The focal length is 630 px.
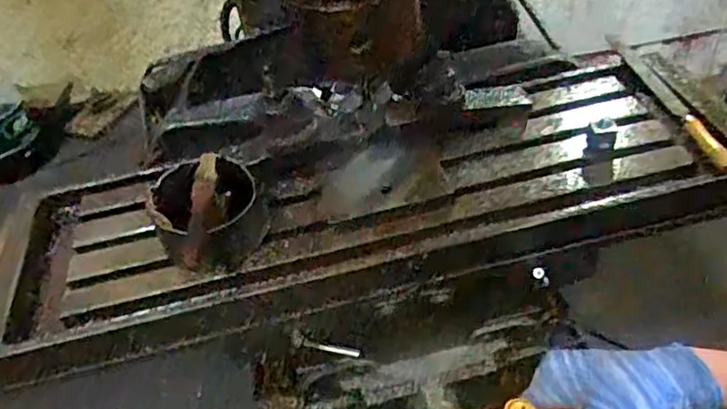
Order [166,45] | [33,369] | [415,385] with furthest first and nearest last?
[166,45], [415,385], [33,369]

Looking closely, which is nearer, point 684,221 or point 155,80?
point 684,221

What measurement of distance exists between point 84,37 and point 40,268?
4.484 ft

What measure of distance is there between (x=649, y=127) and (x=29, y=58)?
5.774ft

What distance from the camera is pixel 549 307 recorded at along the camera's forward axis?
70.8 cm

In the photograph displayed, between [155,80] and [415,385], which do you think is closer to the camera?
[415,385]

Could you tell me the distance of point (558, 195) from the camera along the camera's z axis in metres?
0.640

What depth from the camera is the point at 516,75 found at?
2.549ft

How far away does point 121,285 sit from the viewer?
63.2 centimetres

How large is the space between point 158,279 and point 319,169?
0.199 m

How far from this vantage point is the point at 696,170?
63.3cm

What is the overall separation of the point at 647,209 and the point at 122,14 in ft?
5.173

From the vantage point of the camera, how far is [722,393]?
0.378 metres

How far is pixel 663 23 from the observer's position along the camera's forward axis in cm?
200.6

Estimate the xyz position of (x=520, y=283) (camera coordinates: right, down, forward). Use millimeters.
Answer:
(168, 85, 669)

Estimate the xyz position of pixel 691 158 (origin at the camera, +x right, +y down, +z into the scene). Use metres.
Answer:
(0.346, -0.049, 0.653)

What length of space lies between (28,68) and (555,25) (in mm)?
1602

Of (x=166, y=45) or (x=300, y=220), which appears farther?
(x=166, y=45)

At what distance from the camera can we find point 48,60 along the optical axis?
6.160ft

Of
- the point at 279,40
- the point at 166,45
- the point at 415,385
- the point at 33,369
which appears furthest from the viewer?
the point at 166,45

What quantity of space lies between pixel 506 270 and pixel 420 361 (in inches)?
5.95

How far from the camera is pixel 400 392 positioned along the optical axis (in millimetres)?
704

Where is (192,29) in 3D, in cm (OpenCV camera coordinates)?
(-48.7, -49.9, 182.2)
